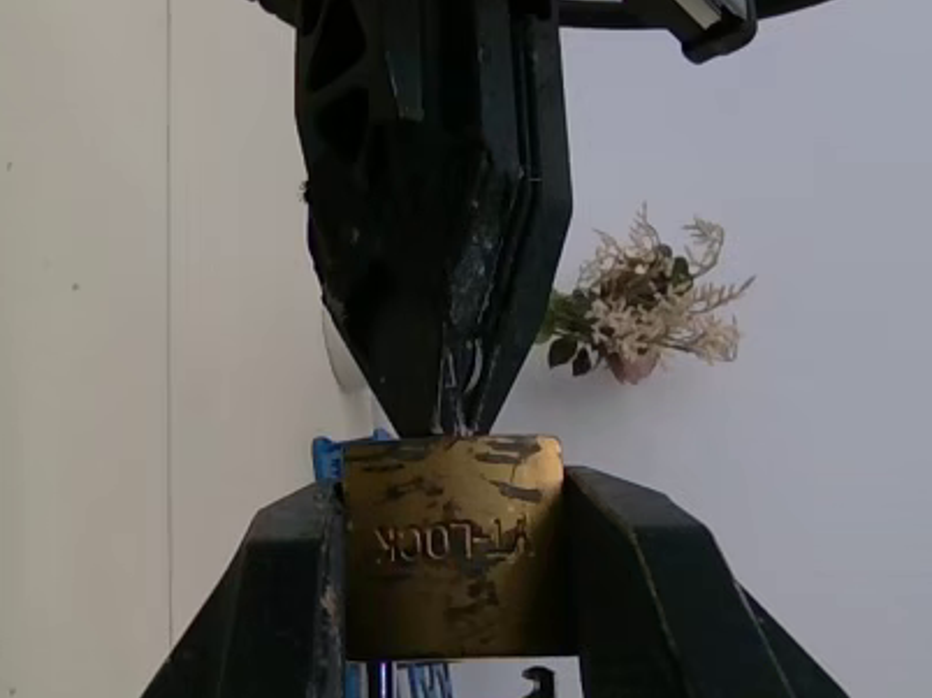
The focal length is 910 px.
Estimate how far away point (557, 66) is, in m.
0.12
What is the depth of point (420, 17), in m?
0.11
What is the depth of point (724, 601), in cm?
7.0
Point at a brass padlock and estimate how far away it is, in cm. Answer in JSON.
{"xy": [448, 546], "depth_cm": 9.7}
